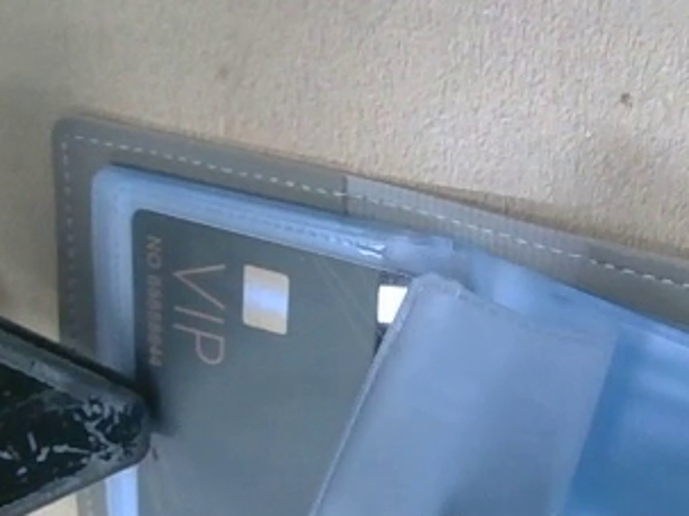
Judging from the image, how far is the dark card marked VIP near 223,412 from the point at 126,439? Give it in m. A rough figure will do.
0.02 meters.
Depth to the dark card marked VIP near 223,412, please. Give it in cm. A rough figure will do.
18 centimeters.
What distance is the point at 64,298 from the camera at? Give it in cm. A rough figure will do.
21 centimeters.
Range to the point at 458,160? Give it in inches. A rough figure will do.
6 inches.
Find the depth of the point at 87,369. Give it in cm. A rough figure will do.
18 centimeters.
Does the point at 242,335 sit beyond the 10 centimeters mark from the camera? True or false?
True.
